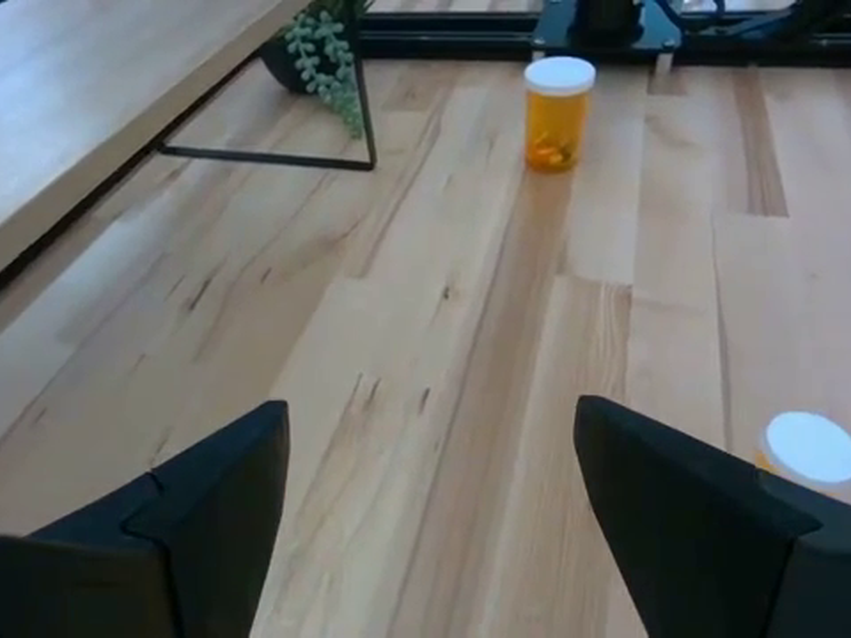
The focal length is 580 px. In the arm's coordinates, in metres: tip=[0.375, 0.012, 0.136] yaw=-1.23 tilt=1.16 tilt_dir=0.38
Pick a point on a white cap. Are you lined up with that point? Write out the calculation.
White cap: pixel (559, 77)
Where the gripper would land if lowered straight down: below the picture
Offset right in the picture ~ 0.104 m
Offset up in the picture ~ 0.322 m
Picture right, in the arm's axes = (cos(yaw), sin(yaw)) = (cos(-1.23), sin(-1.23)) = (0.334, -0.942)
Picture up, in the arm's axes = (-sin(yaw), cos(yaw)) = (0.942, 0.334)
Move = offset right * picture right + offset up * picture up = 0.104 * (0.334, -0.942) + 0.322 * (0.942, 0.334) = (0.338, 0.010) m
Target = tip + move = (0.375, 0.012) + (0.338, 0.010) = (0.713, 0.022) m
Distance to move = sqrt(0.338**2 + 0.010**2) = 0.338 m
Lined up (within 0.02 m)? 0.338 >= 0.02, so no
